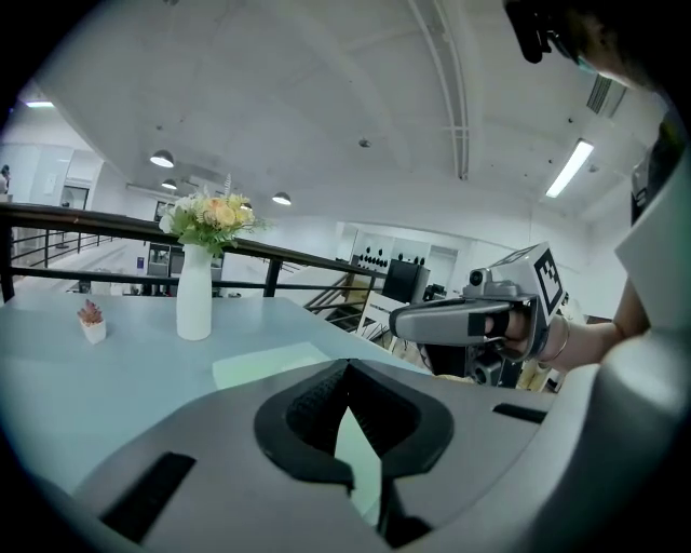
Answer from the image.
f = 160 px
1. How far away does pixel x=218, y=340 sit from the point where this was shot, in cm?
Somewhere near 35.2 centimetres.
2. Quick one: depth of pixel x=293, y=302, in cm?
Its depth is about 85.4 centimetres.
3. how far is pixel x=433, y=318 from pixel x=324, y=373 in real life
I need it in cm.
About 9.1 centimetres apart.
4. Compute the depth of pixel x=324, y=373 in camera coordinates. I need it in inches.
About 3.3 inches from the camera.
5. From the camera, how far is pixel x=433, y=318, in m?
The camera is 0.118 metres from pixel x=433, y=318.
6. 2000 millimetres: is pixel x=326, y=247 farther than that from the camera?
yes
